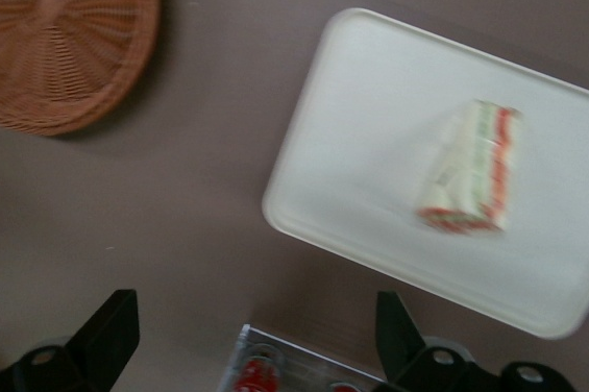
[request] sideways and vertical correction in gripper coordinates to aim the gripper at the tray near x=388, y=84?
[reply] 12cm to the right, then 9cm up
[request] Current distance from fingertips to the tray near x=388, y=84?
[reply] Approx. 33cm
